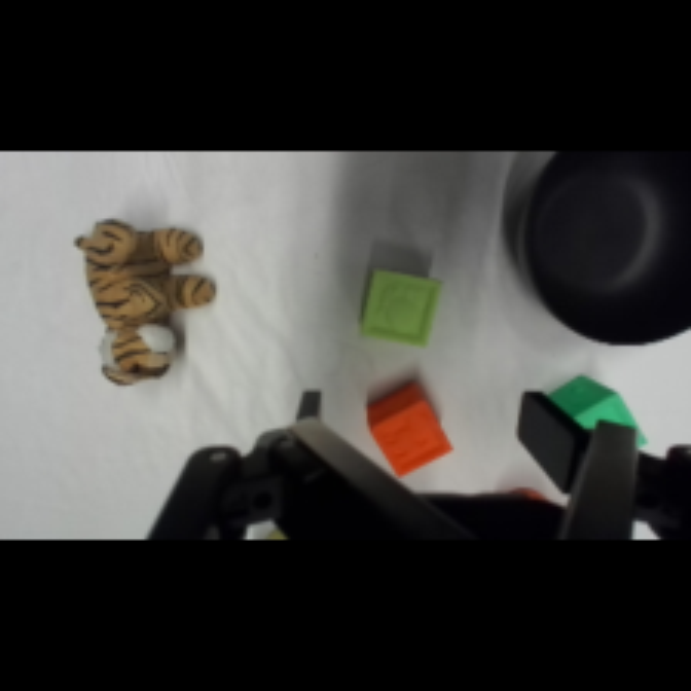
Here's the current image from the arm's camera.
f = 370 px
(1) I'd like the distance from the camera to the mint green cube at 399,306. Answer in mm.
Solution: It's about 302 millimeters away.
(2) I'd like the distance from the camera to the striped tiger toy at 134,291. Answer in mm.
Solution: It's about 283 millimeters away.
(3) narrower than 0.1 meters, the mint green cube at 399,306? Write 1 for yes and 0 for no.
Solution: 1
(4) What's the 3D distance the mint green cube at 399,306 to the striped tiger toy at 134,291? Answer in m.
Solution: Approximately 0.205 meters.
